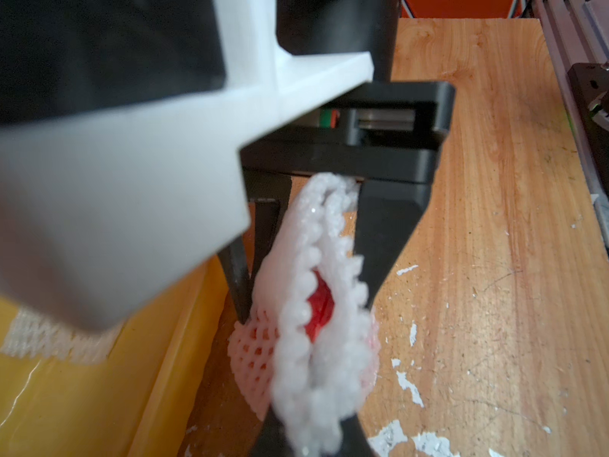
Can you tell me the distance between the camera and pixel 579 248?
0.662 ft

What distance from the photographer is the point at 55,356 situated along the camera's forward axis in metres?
0.209

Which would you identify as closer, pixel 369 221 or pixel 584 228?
pixel 369 221

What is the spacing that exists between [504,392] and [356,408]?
157mm

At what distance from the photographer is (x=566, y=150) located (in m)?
0.250

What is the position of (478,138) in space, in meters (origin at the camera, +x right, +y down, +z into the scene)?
(0.192, -0.093, 0.274)

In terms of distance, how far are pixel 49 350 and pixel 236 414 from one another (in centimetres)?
16.0

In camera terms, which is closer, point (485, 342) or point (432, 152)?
point (432, 152)

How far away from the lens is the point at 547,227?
0.214m

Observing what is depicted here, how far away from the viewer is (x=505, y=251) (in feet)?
0.686

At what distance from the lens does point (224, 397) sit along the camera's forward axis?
184 millimetres

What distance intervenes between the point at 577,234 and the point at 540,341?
10.0 centimetres

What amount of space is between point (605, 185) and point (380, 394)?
0.895 feet

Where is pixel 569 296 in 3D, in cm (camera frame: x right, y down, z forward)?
(19.8, 4.7, 18.6)

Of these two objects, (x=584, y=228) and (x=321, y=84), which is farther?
(x=584, y=228)

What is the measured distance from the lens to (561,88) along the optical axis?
0.991ft

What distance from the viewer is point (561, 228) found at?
0.696 feet

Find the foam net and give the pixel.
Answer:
(298, 356)
